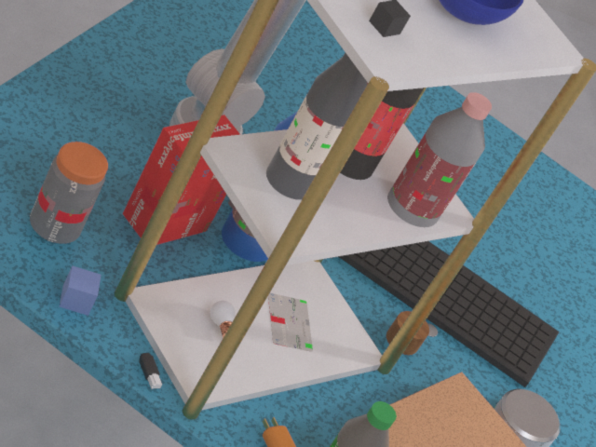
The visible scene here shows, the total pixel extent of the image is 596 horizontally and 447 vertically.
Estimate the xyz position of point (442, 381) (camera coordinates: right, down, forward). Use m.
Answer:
(0.182, 0.198, 2.080)

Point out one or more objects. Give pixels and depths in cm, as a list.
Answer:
- cube [80, 291]: 195.1 cm
- bottle [440, 163]: 183.9 cm

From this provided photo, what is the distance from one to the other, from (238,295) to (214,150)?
0.295 meters

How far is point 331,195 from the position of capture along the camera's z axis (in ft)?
6.163

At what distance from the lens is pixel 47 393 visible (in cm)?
292.1

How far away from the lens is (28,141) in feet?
7.053

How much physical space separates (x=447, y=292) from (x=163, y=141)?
46.9 centimetres

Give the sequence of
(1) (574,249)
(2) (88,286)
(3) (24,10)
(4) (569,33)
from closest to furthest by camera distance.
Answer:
(2) (88,286) < (1) (574,249) < (3) (24,10) < (4) (569,33)

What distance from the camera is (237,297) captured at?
2086 mm

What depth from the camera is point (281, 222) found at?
181.2cm

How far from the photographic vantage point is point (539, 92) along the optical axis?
4256mm

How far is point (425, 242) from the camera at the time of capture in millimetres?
2304

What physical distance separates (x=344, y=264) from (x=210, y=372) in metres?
0.404

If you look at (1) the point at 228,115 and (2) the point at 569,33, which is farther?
(2) the point at 569,33

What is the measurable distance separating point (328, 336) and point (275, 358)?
9.5cm

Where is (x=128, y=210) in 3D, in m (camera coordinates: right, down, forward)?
(-0.215, -0.016, 2.113)

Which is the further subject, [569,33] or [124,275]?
[569,33]

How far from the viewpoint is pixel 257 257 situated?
2158 mm
